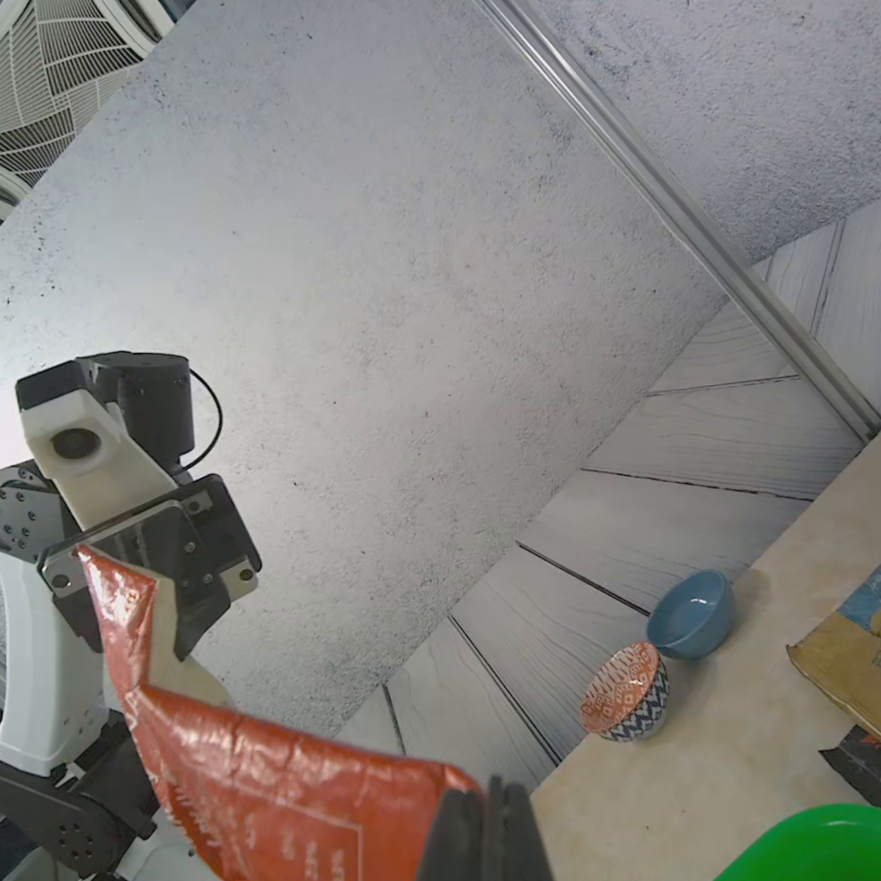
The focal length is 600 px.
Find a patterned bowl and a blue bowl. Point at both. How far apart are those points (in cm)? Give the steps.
Patterned bowl: at (623, 701), depth ≈ 64.0 cm
Blue bowl: at (689, 623), depth ≈ 69.7 cm
Difference across the image ≈ 10.8 cm
Depth difference = 69.7 - 64.0 = 5.7 cm
Straight-line distance = sqrt(difference across the image^2 + depth difference^2) = sqrt(10.8^2 + 5.7^2) = 12.2 cm
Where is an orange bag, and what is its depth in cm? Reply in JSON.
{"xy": [306, 817], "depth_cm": 11.0}
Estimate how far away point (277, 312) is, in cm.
73.7
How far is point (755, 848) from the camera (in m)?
0.342
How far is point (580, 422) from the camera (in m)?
0.795
